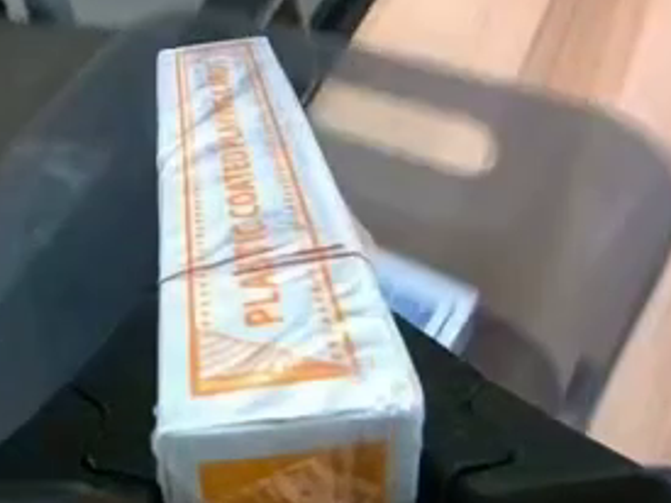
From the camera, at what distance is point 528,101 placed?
0.283 m

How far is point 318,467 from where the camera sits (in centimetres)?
6.2

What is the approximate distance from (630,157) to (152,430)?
0.230 metres

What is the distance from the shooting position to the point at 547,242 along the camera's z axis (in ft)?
0.821

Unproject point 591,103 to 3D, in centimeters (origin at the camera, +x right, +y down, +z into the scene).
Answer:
(8.3, -5.0, 28.0)

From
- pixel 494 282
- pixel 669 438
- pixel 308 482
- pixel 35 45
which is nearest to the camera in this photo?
pixel 308 482

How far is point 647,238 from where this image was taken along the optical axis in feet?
0.817

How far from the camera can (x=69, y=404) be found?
0.069 metres

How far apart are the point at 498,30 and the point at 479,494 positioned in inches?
10.51

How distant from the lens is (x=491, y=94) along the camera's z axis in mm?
287

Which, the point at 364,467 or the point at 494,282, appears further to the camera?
the point at 494,282

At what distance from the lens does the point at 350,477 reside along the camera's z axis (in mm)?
63

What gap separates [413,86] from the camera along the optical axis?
0.292 meters

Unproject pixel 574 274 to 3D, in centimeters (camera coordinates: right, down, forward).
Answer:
(6.6, 0.6, 24.4)

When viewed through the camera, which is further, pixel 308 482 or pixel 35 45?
pixel 35 45

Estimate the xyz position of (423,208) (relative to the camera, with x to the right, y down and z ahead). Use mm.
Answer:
(26, -14, 260)

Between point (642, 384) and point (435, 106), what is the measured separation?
0.113 m

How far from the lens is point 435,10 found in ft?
1.032

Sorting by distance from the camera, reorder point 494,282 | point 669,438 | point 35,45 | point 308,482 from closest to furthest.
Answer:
1. point 308,482
2. point 669,438
3. point 494,282
4. point 35,45

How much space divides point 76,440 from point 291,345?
1.9 centimetres

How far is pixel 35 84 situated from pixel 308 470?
0.550m

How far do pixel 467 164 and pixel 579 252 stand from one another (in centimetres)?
4.5

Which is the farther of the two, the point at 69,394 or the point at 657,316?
the point at 657,316
